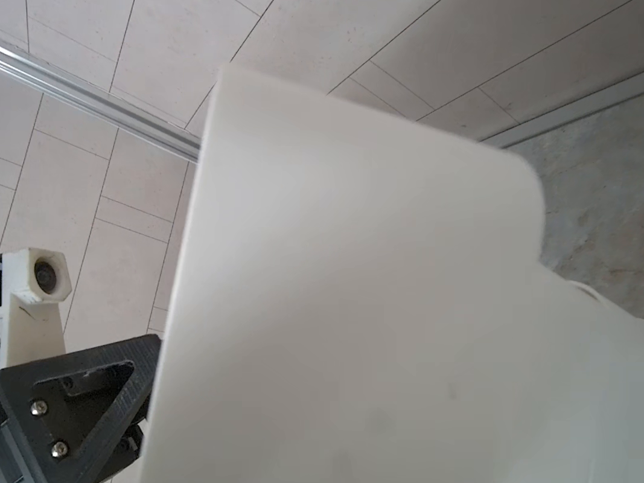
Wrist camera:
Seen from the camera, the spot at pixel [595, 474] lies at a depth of 0.16 meters.
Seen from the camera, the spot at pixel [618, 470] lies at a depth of 0.17 meters.
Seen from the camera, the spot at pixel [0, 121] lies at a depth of 0.59 meters.
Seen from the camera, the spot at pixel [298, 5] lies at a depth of 0.48 meters.
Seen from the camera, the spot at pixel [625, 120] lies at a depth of 0.49 meters.
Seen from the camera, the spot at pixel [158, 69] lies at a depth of 0.61 meters.
